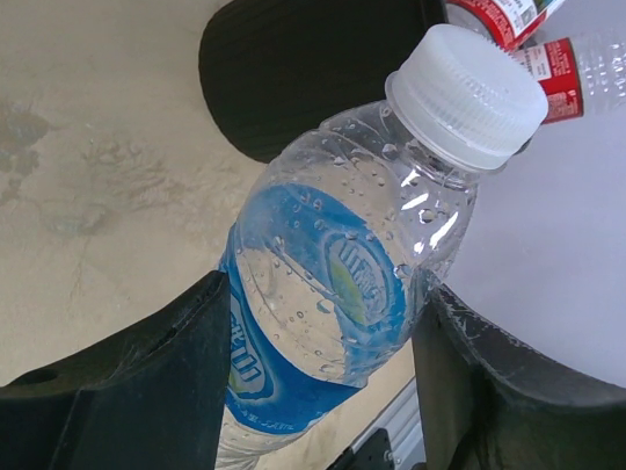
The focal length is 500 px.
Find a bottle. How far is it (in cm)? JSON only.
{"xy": [351, 223], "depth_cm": 11.0}
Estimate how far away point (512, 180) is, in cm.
72.0
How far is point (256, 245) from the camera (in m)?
0.12
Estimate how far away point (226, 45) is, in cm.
46.3
